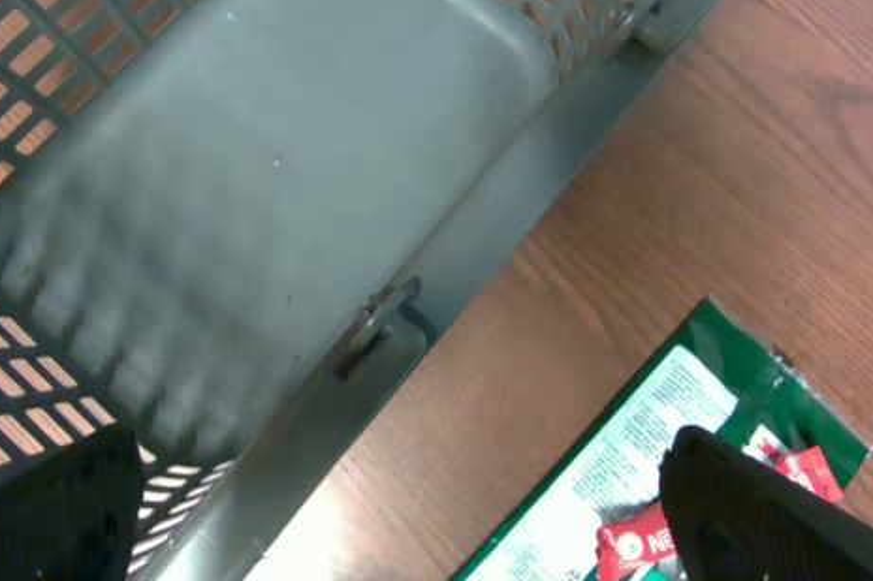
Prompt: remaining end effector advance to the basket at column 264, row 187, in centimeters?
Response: About 31.5 cm.

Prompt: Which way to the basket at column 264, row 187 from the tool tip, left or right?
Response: Confirmed: left.

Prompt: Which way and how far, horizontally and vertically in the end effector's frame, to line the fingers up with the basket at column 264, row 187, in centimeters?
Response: The gripper should go 8.9 cm left and 7.4 cm down.

